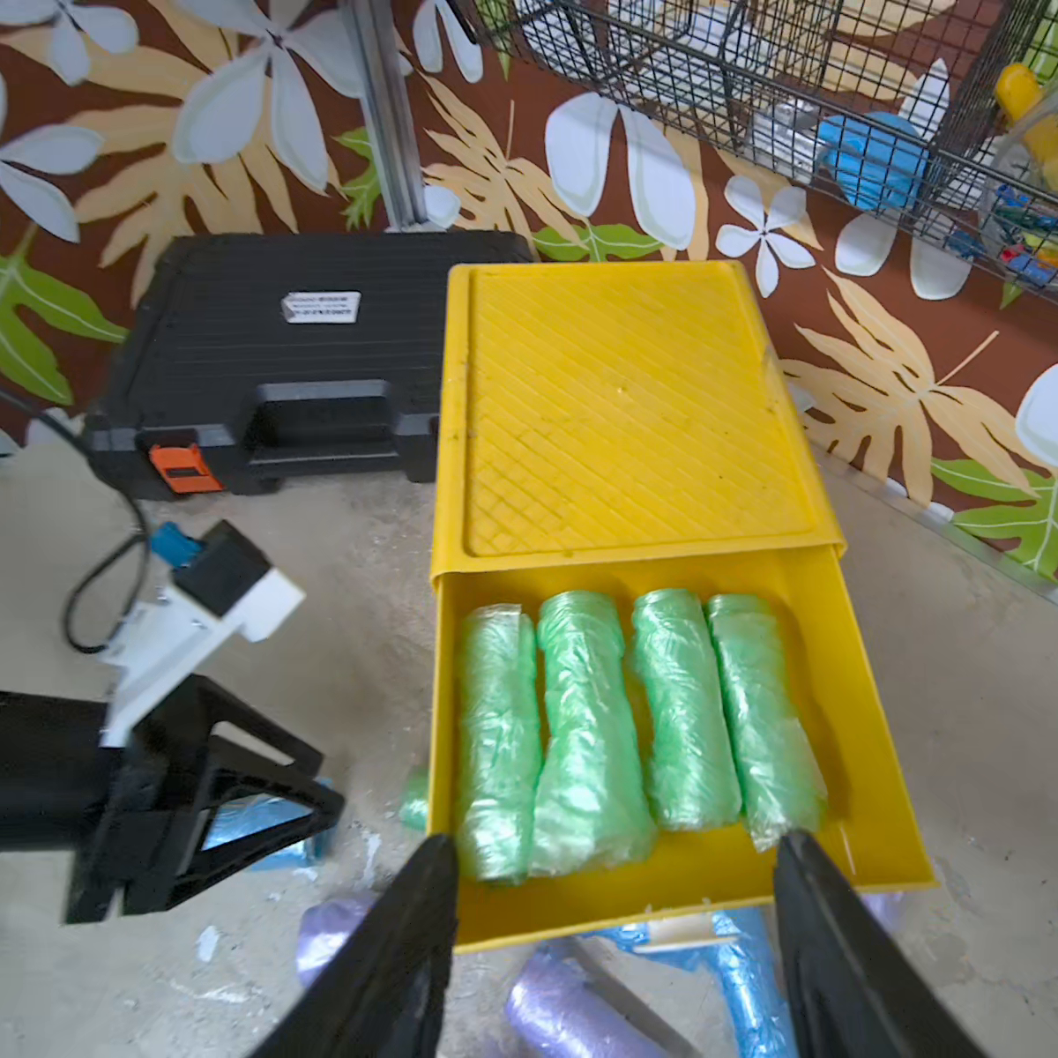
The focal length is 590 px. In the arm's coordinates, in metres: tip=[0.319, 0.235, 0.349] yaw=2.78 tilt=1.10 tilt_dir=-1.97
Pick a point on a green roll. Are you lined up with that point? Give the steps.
Green roll: pixel (690, 769)
Going straight down, the gripper lands at: (588, 932)
Offset right in the picture ≈ 0.042 m
Offset up in the picture ≈ 0.056 m
Picture right, in the arm's axes = (cos(yaw), sin(yaw)) = (cos(2.78), sin(2.78)) = (-0.935, 0.354)
Picture up, in the arm's axes = (-sin(yaw), cos(yaw)) = (-0.354, -0.935)
Move = offset right × picture right + offset up × picture up = 0.042 × (-0.935, 0.354) + 0.056 × (-0.354, -0.935) = (-0.059, -0.037) m
Target = tip + move = (0.319, 0.235) + (-0.059, -0.037) = (0.260, 0.198) m
Length of the move = √((-0.059)² + (-0.037)²) = 0.070 m
Lined up (within 0.02 m)? 0.070 ≥ 0.02, so no
